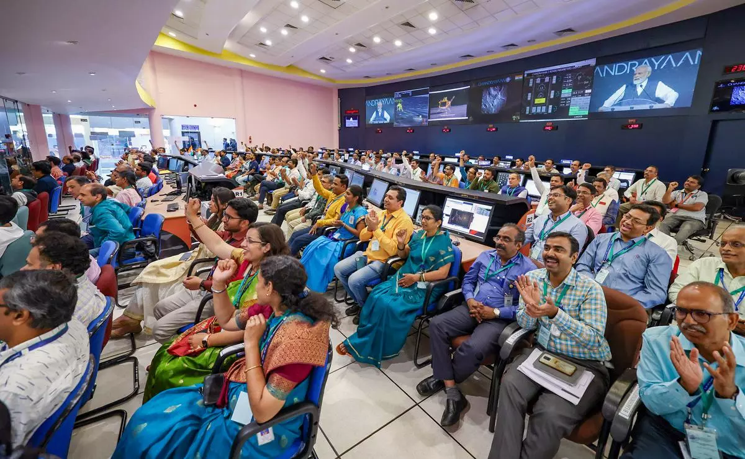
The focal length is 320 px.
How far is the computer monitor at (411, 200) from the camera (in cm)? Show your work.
Edges: (416, 190), (410, 216)
Actual size: about 33.7 cm
Size in the image = sqrt((416 - 410)^2 + (216 - 190)^2) = 27 px
Distance = focal length * actual size / size in the image = 320 * 33.7 / 27 = 399.4 cm
